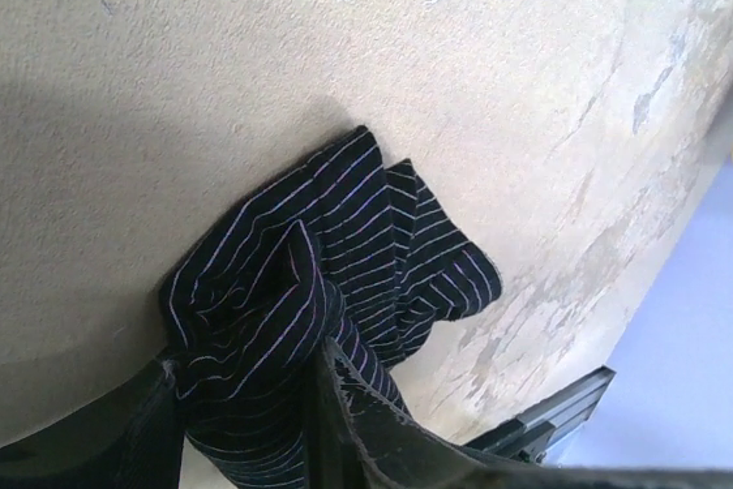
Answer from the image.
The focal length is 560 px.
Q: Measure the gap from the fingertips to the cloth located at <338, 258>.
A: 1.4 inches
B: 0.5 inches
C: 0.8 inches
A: A
